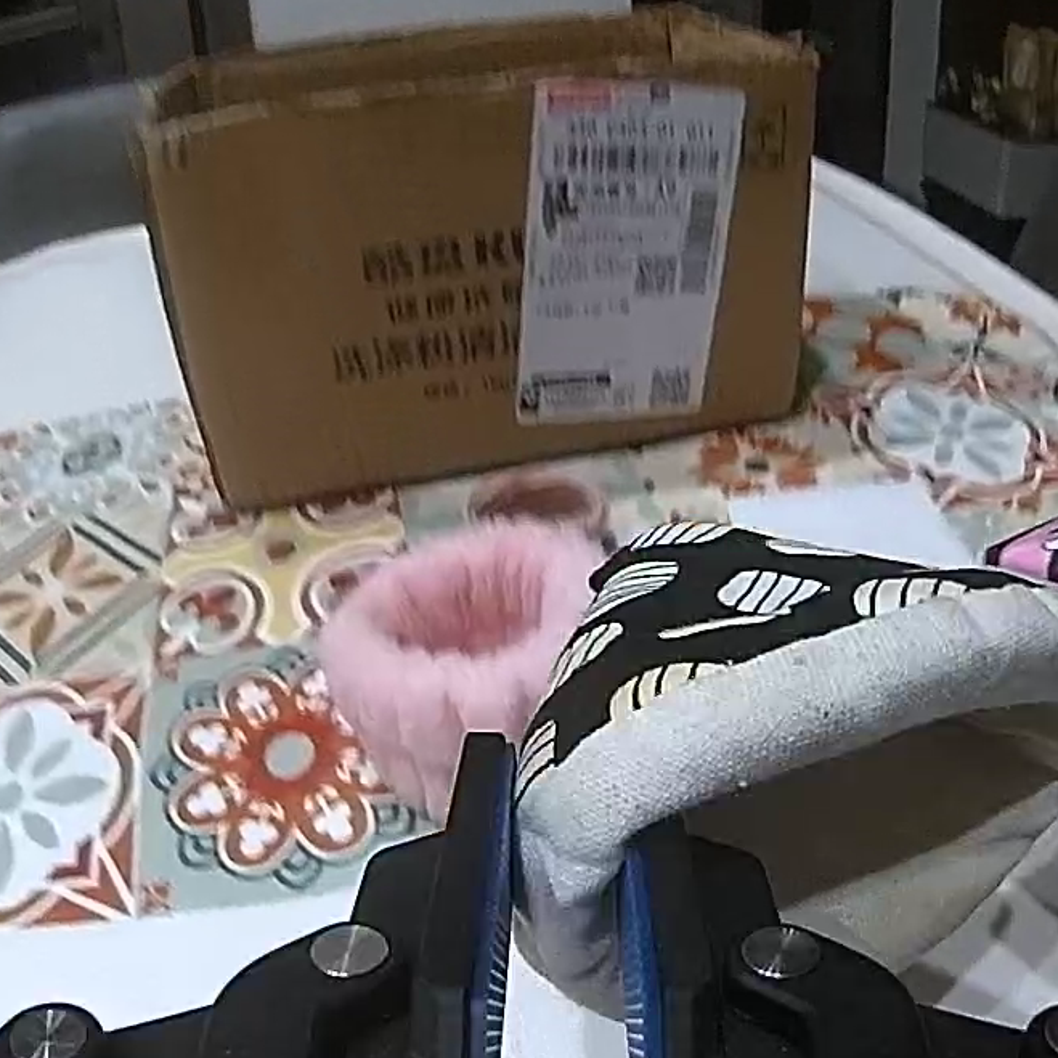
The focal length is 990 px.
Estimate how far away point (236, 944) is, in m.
0.216
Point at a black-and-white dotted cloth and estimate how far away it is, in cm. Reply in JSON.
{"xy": [872, 723], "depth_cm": 9.8}
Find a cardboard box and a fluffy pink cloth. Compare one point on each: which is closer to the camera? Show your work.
Cardboard box: pixel (363, 251), depth ≈ 31.1 cm
Fluffy pink cloth: pixel (471, 622), depth ≈ 25.3 cm
Compare the depths: 25.3 < 31.1
Closer to the camera: fluffy pink cloth
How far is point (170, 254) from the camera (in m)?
0.296
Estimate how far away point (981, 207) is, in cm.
224.5
